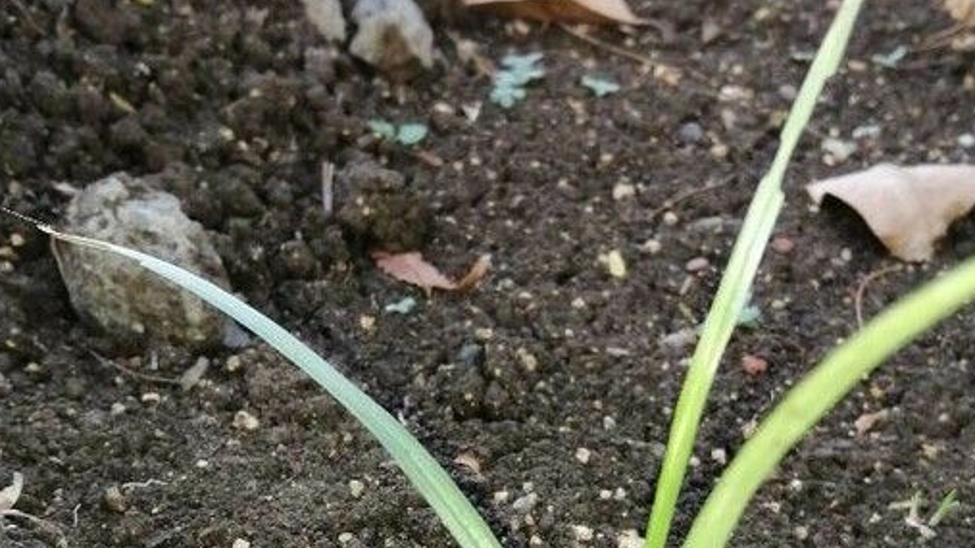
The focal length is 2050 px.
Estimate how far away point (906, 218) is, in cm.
57.9
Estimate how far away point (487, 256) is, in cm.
56.1
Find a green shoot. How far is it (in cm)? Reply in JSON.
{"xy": [435, 497], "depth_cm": 38.5}
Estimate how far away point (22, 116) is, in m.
0.538
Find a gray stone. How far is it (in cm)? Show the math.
Pixel: (131, 283)
Endpoints: (83, 189), (197, 345)
Size in pixels = sqrt((197 - 83)**2 + (345 - 189)**2) = 193 px
Physical size ~ 4.8 cm
Depth = focal length * physical size / size in pixels = 2050 * 4.8 / 193 = 51.0 cm
